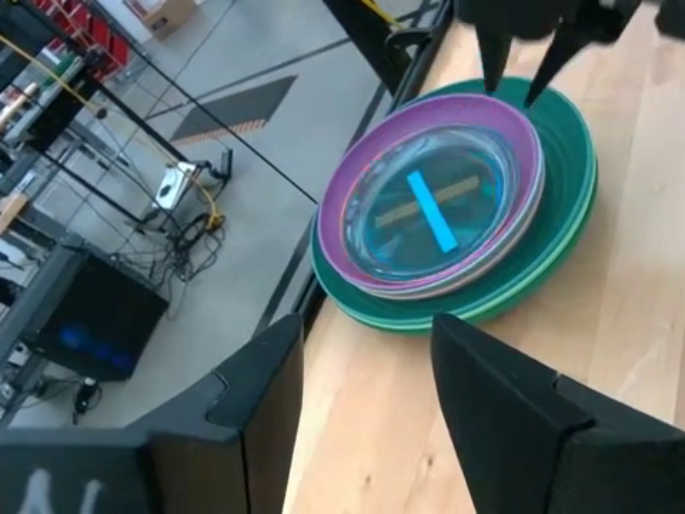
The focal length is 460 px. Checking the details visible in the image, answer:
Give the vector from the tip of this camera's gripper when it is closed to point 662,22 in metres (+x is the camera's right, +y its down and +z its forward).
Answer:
(0.140, -0.127, 0.105)

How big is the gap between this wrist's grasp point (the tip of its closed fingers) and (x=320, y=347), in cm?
34.5

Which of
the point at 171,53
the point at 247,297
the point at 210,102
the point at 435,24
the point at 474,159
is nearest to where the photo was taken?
the point at 474,159

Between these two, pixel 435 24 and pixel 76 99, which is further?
pixel 76 99

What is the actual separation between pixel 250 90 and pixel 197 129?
1.841 feet

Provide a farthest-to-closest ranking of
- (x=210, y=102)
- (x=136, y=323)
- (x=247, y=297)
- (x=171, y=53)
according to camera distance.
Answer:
(x=171, y=53) → (x=210, y=102) → (x=136, y=323) → (x=247, y=297)

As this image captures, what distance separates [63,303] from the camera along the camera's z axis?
6.899 ft

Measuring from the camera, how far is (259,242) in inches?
90.95

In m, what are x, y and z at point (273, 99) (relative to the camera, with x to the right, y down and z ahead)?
(-0.478, -1.083, 3.169)

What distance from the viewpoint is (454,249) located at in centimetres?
35.5

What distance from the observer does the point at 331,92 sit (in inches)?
107.54

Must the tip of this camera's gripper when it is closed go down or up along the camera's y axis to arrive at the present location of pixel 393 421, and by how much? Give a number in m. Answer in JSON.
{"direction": "down", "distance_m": 0.108}

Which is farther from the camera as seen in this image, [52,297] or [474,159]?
[52,297]

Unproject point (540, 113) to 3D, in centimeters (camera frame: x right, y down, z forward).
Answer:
(16.1, -11.7, 38.3)

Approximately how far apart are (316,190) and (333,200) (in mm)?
1824

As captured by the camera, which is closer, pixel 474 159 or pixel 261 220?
pixel 474 159

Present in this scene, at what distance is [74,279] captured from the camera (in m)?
2.14

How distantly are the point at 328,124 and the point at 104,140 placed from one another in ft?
6.33

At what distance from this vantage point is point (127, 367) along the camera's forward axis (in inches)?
91.32

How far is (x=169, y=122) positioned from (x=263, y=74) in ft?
4.19

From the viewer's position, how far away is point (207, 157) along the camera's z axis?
3271 mm

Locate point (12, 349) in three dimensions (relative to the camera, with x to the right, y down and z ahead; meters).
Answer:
(-1.552, 0.432, 2.098)

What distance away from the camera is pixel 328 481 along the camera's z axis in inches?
14.18

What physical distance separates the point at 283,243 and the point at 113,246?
5.123ft

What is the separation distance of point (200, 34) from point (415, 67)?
538.4cm

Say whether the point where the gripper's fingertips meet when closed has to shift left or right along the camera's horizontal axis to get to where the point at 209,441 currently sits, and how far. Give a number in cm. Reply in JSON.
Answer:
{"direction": "left", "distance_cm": 2.0}

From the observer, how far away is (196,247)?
2.67 meters
